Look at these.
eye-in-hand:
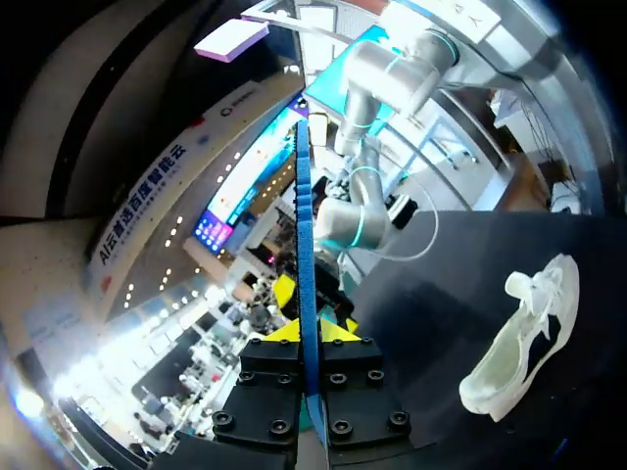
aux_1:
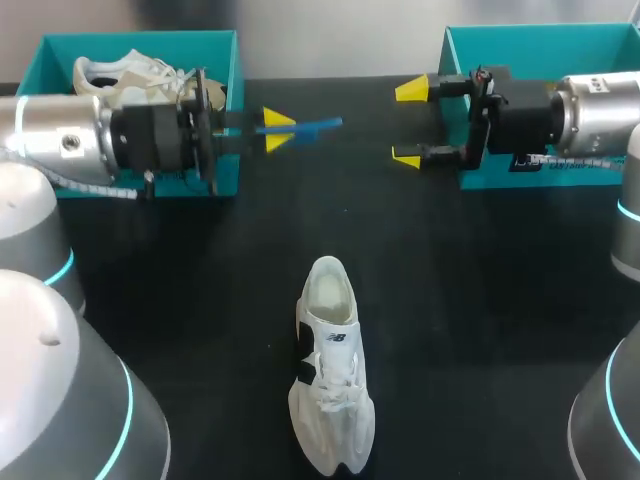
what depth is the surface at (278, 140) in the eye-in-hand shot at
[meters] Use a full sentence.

The range from the camera to the surface at (278, 140) in the eye-in-hand shot is 6.2 meters.

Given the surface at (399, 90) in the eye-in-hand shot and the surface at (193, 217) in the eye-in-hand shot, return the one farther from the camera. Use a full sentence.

Of the surface at (399, 90) in the eye-in-hand shot and the surface at (193, 217) in the eye-in-hand shot, the camera is farther from the surface at (193, 217) in the eye-in-hand shot.

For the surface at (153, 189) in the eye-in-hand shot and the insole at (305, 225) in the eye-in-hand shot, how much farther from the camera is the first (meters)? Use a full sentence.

Compared with the insole at (305, 225) in the eye-in-hand shot, the surface at (153, 189) in the eye-in-hand shot is farther from the lens by 5.0 meters.

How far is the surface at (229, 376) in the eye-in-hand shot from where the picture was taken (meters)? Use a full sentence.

Along the camera's viewing axis, the surface at (229, 376) in the eye-in-hand shot is 1.2 meters out.

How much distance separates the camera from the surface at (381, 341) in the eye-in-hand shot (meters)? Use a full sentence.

From the lens, the surface at (381, 341) in the eye-in-hand shot is about 0.6 meters away.

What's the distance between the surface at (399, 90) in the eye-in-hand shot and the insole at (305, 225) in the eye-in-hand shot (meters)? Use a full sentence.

A straight line from the surface at (399, 90) in the eye-in-hand shot to the insole at (305, 225) in the eye-in-hand shot would be 0.4 meters long.

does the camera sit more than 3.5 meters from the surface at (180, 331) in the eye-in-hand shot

yes

